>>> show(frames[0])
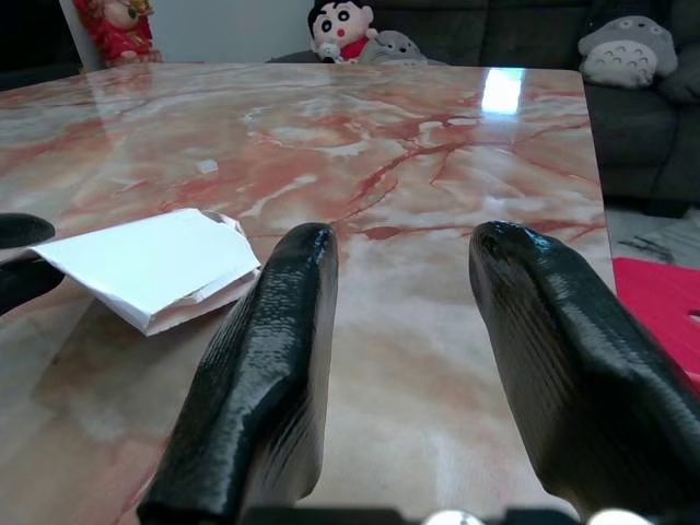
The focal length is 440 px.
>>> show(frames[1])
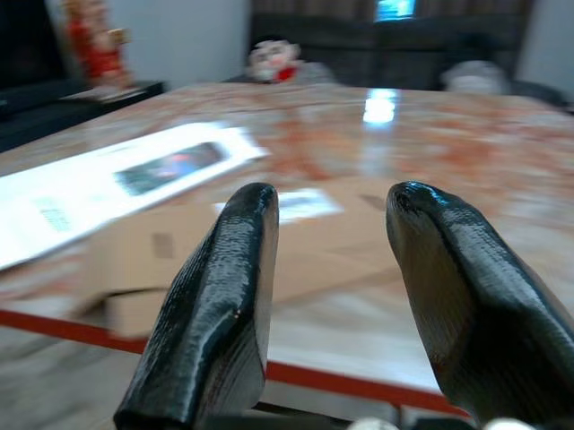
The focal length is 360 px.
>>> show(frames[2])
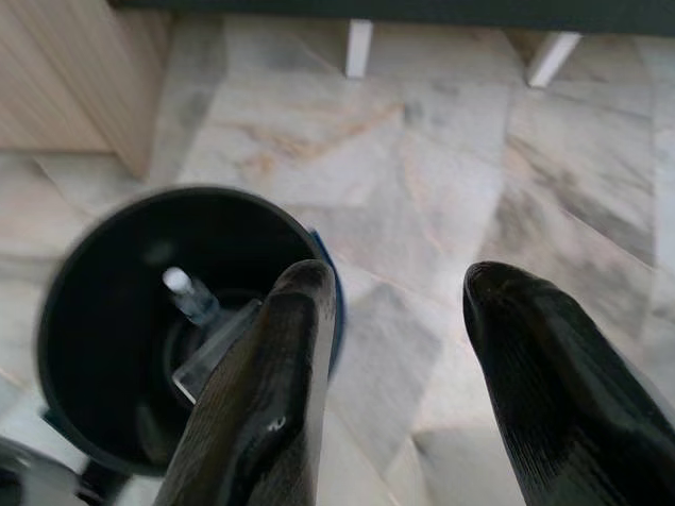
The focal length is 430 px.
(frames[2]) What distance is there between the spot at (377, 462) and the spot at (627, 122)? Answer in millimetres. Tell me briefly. About 844 mm.
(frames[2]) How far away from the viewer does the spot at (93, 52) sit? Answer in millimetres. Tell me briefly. Roughly 591 mm.
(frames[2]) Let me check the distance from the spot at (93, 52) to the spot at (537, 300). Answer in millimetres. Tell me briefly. Roughly 700 mm in a straight line.
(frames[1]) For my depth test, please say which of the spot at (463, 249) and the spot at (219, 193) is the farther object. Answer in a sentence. The spot at (219, 193) is more distant.
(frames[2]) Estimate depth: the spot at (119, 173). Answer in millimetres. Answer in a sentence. The depth is 804 mm.
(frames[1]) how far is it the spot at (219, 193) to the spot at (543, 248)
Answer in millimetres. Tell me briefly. Best guess: 299 mm.
